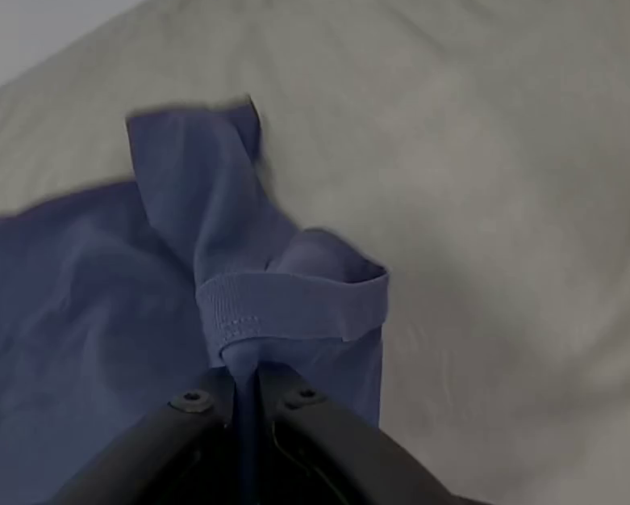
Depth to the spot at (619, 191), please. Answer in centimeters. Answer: Looks like 25.2 centimeters.
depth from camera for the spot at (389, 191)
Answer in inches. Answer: It's roughly 12.1 inches from the lens.
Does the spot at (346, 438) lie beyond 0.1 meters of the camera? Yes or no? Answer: No.
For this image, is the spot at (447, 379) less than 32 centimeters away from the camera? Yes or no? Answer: Yes.
